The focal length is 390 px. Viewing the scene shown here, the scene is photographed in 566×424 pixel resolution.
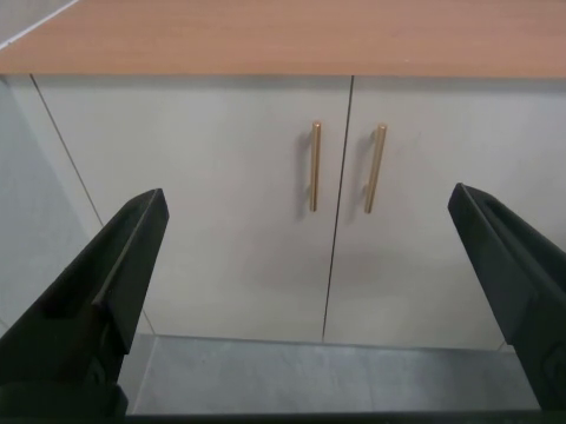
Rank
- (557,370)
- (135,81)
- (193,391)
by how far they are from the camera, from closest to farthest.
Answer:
(557,370), (135,81), (193,391)

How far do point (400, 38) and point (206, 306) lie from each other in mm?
645

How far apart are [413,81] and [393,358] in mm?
802

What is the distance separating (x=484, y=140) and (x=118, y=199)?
0.560m

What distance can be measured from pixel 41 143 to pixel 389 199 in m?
0.529

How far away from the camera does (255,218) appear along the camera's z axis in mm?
654

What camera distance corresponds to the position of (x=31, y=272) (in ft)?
1.818

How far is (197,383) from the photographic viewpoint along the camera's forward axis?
99.4 cm

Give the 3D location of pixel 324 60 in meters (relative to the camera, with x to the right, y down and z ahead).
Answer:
(0.049, -0.178, 0.456)

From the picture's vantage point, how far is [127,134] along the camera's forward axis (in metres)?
0.540

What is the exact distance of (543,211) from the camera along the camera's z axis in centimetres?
62.3

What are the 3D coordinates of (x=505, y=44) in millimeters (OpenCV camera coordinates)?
(297, -224, 513)

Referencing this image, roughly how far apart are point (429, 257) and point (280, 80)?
440 millimetres

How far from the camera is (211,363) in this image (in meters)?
1.026

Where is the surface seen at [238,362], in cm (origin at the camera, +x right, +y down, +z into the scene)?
(-11.9, 40.5, 102.8)

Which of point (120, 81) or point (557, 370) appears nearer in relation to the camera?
point (557, 370)

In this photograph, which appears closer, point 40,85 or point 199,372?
point 40,85

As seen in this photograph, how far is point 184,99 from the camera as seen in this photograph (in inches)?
19.62

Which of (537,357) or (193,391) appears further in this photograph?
(193,391)

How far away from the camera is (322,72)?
459 mm

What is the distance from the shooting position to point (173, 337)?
1.071m

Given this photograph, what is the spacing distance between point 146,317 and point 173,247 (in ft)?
0.895

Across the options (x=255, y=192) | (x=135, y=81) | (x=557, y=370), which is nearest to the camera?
(x=557, y=370)
